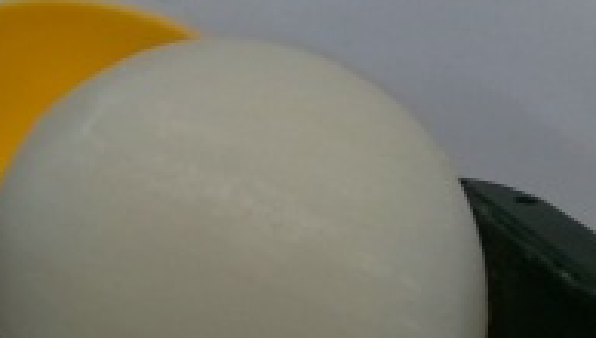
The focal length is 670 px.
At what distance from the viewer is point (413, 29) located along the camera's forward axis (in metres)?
0.190

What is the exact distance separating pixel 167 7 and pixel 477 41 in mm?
84

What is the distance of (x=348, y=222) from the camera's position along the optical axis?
72mm

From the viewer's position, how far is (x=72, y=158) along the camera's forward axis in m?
0.071

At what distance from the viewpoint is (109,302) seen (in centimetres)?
6.7

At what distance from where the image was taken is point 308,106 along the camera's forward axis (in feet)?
0.252

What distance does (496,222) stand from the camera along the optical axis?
8.9cm

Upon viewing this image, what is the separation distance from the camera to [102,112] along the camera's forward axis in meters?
0.073

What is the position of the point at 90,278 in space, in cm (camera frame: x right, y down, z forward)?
(-2.2, 1.1, 6.7)

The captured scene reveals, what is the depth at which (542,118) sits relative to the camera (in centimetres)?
18.6

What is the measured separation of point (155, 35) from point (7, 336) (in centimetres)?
7.5

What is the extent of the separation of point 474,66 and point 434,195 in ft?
0.382

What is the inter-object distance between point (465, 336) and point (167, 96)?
0.139 feet

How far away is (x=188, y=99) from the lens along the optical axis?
0.243 feet

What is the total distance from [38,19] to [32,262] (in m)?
0.074

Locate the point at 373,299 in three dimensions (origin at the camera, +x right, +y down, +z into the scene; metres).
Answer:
(0.007, 0.013, 0.071)

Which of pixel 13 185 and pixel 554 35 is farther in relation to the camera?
pixel 554 35

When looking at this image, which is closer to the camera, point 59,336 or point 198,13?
point 59,336

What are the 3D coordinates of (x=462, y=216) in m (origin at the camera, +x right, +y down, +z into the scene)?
(0.018, 0.006, 0.082)

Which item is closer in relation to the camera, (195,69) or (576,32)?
(195,69)
